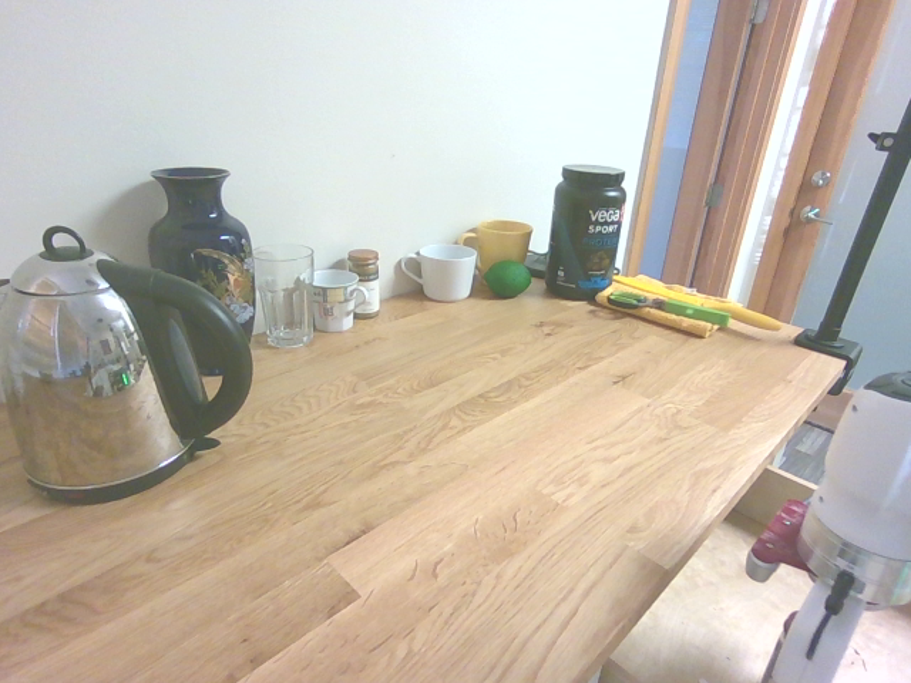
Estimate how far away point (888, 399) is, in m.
0.399
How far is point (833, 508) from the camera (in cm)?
44.0
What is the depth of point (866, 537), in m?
0.421
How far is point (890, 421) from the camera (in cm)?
39.4
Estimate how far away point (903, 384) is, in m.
0.405
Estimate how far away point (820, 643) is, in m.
0.414
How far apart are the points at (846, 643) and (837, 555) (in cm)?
6.2
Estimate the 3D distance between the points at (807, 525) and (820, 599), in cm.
5.7
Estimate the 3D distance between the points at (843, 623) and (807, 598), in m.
0.027
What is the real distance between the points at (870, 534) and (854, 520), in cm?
1.3
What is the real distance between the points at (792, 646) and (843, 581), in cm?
6.6
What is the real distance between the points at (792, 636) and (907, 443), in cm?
17.0
